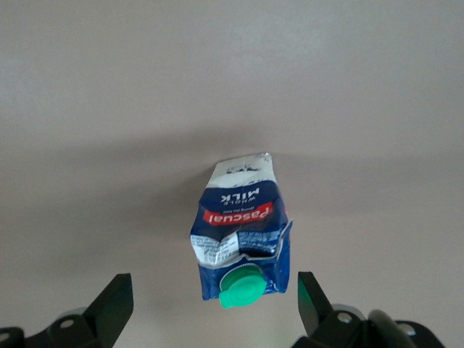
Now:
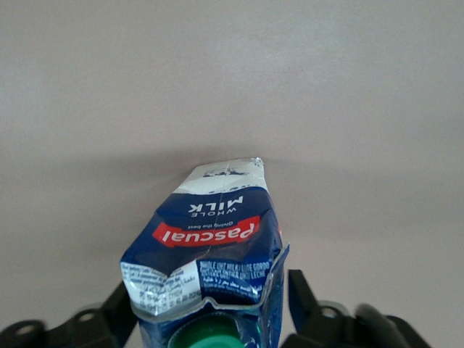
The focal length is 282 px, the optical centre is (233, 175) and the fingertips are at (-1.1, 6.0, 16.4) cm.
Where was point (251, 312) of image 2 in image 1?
[270, 261]
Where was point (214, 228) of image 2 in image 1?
[241, 211]
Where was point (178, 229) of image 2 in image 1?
[217, 213]
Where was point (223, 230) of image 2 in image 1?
[248, 212]
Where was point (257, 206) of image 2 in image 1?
[269, 195]
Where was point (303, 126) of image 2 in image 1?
[302, 125]
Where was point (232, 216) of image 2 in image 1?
[252, 203]
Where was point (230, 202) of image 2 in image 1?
[250, 193]
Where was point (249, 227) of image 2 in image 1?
[265, 210]
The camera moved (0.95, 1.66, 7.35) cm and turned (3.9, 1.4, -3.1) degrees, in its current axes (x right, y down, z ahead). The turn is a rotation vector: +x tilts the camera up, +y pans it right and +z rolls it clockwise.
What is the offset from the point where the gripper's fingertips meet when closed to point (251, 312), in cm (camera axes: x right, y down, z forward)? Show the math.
Same point in image 1: (270, 261)
Lens distortion: small
Without the rotation = (270, 261) rotated by (-3.9, -1.4, 3.1) degrees = (258, 284)
Parallax in y = 284 − 312 = -28 px
Pixels from centre = 284 − 175 = 109 px
Depth = (focal length × move down − pixels from centre × move ahead) ÷ parallax = (282 × 1.66 − 109 × 7.35) ÷ (-28) = (468.12 − 801.15) ÷ (-28) = -333.03 ÷ (-28) = 11.9 cm
Right of the camera = (x − centre x) × depth ÷ focal length = (251 − 233) × 11.9 ÷ 282 = 0.8 cm
Down from the camera = (y − centre y) × depth ÷ focal length = (312 − 175) × 11.9 ÷ 282 = 5.8 cm
Offset = (right, down, depth) − fingertips = (0.8, 5.8, 11.9) − (-1.1, 6.0, 16.4) = (1.9, -0.2, -4.5) cm
Would closing now pinch that exact spot? maybe
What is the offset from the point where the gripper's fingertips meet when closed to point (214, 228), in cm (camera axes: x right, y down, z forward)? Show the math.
Same point in image 1: (241, 211)
Lens distortion: small
Without the rotation = (241, 211) rotated by (-3.9, -1.4, 3.1) degrees = (232, 231)
Parallax in x = 232 − 214 = 18 px
Pixels from centre = 232 − 233 = -1 px
Depth = (focal length × move right − pixels from centre × move ahead) ÷ parallax = (282 × 0.95 − (-1) × 7.35) ÷ 18 = (267.9 − (-7.35)) ÷ 18 = 275.25 ÷ 18 = 15.3 cm
Right of the camera = (x − centre x) × depth ÷ focal length = (214 − 233) × 15.3 ÷ 282 = -1.0 cm
Down from the camera = (y − centre y) × depth ÷ focal length = (228 − 175) × 15.3 ÷ 282 = 2.9 cm
Offset = (right, down, depth) − fingertips = (-1.0, 2.9, 15.3) − (-1.1, 6.0, 16.4) = (0.1, -3.1, -1.1) cm
Would closing now pinch that exact spot? no
